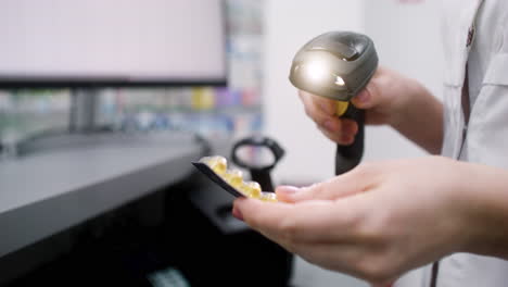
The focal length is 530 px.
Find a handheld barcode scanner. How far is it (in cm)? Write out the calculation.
Position in the image: (338, 80)
Edge pixels: (330, 32), (352, 167)
Span in pixels = sqrt((352 - 330)^2 + (167 - 32)^2) = 137 px
Real span ≈ 13.2 cm
Depth = focal length * real span / span in pixels = 530 * 13.2 / 137 = 51.1 cm
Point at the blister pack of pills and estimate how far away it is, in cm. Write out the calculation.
Position in the image: (231, 178)
Edge pixels: (192, 162), (276, 201)
Span in pixels = sqrt((276 - 192)^2 + (201 - 162)^2) = 93 px
Real span ≈ 6.8 cm
Depth = focal length * real span / span in pixels = 530 * 6.8 / 93 = 38.8 cm
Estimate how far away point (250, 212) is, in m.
0.380
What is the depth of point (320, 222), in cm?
35.0
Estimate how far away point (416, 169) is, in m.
0.367
